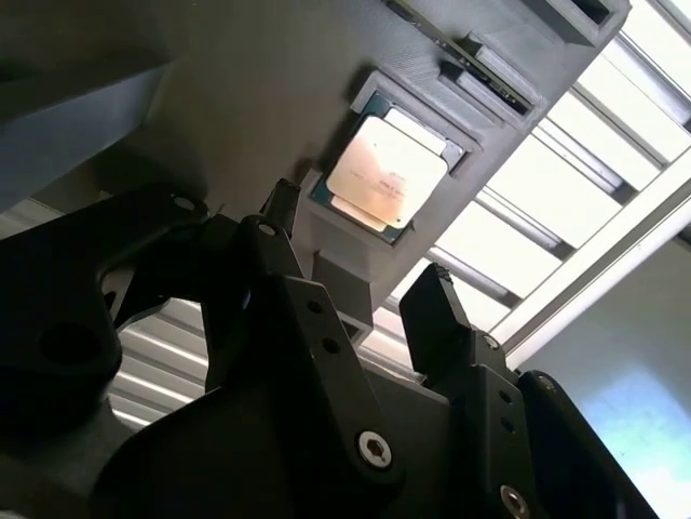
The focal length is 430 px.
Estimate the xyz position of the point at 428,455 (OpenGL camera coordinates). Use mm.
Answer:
(15, -35, -76)

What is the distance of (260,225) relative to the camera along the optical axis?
11.1 cm

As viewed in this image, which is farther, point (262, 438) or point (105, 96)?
point (105, 96)

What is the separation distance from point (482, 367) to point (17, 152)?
0.116 metres

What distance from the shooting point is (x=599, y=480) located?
85mm

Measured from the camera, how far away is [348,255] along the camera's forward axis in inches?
8.62

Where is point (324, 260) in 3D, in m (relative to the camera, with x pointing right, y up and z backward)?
(-0.010, -0.001, -0.218)

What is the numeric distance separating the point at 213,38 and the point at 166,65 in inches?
0.87

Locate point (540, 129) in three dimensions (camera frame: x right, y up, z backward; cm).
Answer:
(9.0, 5.9, -19.5)

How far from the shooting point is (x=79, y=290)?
6.8 centimetres

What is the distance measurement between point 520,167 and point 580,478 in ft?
0.494

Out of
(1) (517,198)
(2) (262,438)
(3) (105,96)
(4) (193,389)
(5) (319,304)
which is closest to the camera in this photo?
(2) (262,438)

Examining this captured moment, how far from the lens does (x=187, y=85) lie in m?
0.176

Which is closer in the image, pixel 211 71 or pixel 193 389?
pixel 211 71

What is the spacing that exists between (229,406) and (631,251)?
0.777 ft

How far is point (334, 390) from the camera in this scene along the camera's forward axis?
69 millimetres

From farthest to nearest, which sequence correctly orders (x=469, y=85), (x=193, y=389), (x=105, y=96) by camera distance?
1. (x=193, y=389)
2. (x=469, y=85)
3. (x=105, y=96)

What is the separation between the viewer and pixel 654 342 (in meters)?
1.395

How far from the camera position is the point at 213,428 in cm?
6.4

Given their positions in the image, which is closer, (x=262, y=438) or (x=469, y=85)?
(x=262, y=438)

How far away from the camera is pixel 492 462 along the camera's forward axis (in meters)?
0.073

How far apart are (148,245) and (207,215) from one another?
2.3 centimetres

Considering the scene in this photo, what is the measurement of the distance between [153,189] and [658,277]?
1.511 meters
